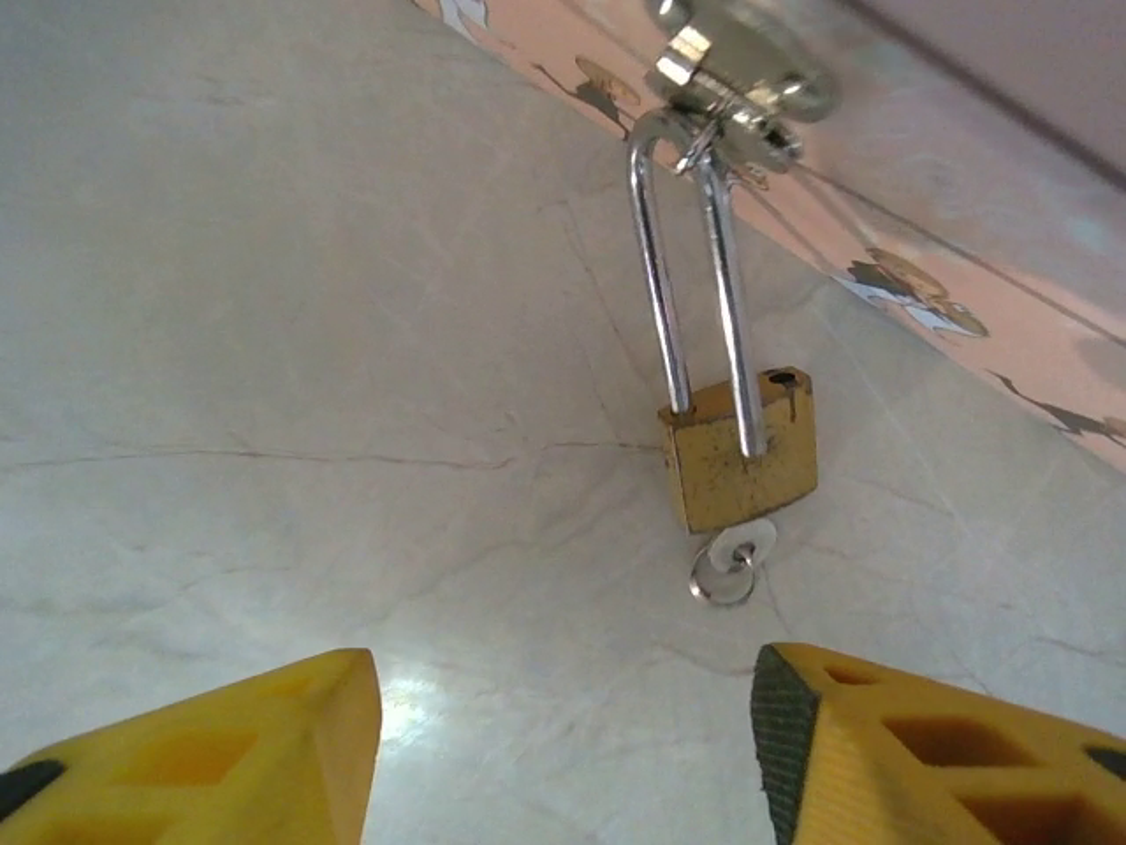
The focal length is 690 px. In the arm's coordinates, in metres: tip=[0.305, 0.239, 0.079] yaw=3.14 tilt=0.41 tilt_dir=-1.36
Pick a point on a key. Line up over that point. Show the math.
Key: pixel (729, 560)
Going straight down, the gripper lands at: (590, 564)
Offset right in the picture ≈ 0.030 m
Offset up in the picture ≈ 0.001 m
Picture right, in the arm's axes = (cos(yaw), sin(yaw)) = (cos(3.14), sin(3.14)) = (-1.000, 0.002)
Picture up, in the arm's axes = (-sin(yaw), cos(yaw)) = (-0.002, -1.000)
Move = offset right × picture right + offset up × picture up = 0.030 × (-1.000, 0.002) + 0.001 × (-0.002, -1.000) = (-0.030, -0.001) m
Goal = tip + move = (0.305, 0.239) + (-0.030, -0.001) = (0.275, 0.238) m
Length of the move = √((-0.030)² + (-0.001)²) = 0.030 m
Lined up already (within 0.02 m)? 0.030 ≥ 0.02, so no
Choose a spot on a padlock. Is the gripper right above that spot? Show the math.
Padlock: pixel (741, 462)
Going straight down, the gripper lands at: (590, 564)
Offset right in the picture ≈ 0.030 m
Offset up in the picture ≈ 0.025 m
Picture right, in the arm's axes = (cos(yaw), sin(yaw)) = (cos(3.14), sin(3.14)) = (-1.000, 0.002)
Picture up, in the arm's axes = (-sin(yaw), cos(yaw)) = (-0.002, -1.000)
Move = offset right × picture right + offset up × picture up = 0.030 × (-1.000, 0.002) + 0.025 × (-0.002, -1.000) = (-0.030, -0.025) m
Goal = tip + move = (0.305, 0.239) + (-0.030, -0.025) = (0.275, 0.214) m
Length of the move = √((-0.030)² + (-0.025)²) = 0.039 m
Lined up (within 0.02 m)? 0.039 ≥ 0.02, so no
